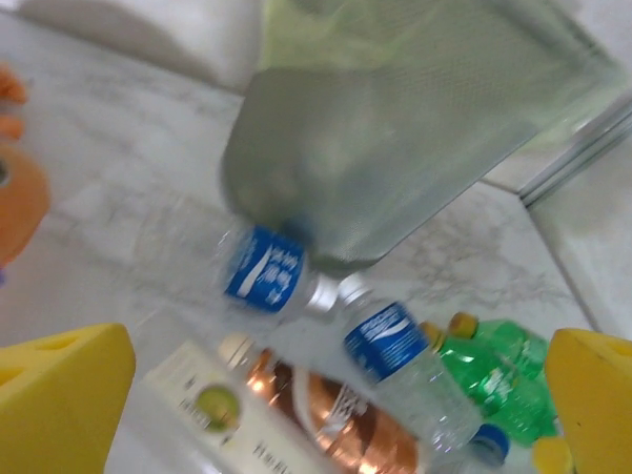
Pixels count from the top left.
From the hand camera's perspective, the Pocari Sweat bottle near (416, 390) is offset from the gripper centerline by 8.1 in down.
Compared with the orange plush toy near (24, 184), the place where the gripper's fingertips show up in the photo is lower.
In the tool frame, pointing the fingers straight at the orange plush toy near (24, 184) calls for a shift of 7.4 in to the left and 1.1 in down.
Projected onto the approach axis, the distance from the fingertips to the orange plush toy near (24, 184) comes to 5.9 in.
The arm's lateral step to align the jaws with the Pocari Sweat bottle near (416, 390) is 2.4 in to the right.
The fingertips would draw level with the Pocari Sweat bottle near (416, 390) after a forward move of 5.9 in.
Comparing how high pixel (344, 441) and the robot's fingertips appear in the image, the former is lower.
